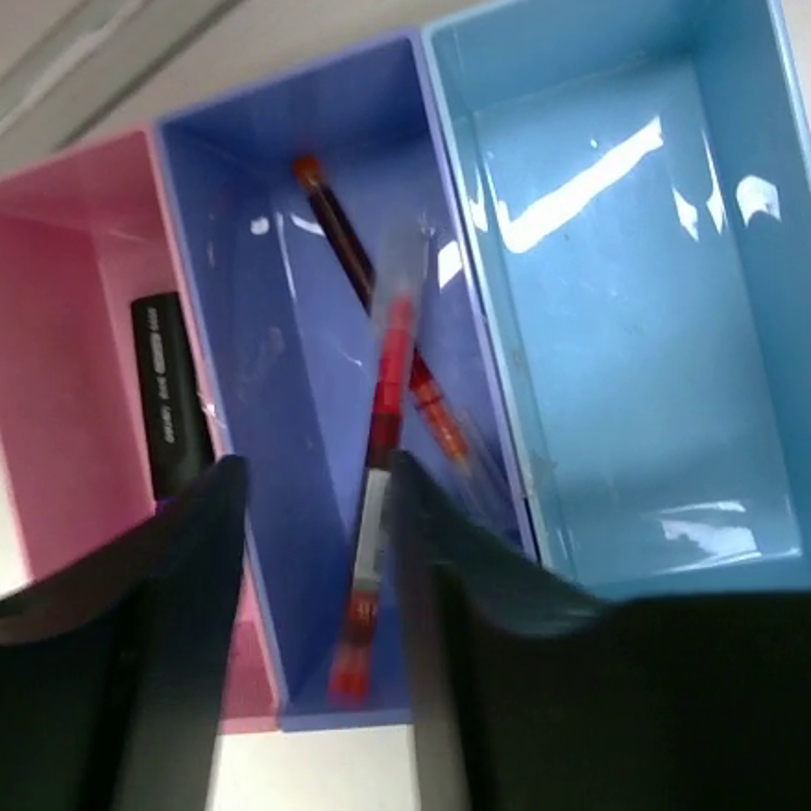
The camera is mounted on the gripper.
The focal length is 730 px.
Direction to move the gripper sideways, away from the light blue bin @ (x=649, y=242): left.
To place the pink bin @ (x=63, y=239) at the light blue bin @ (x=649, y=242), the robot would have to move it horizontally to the right in the image.
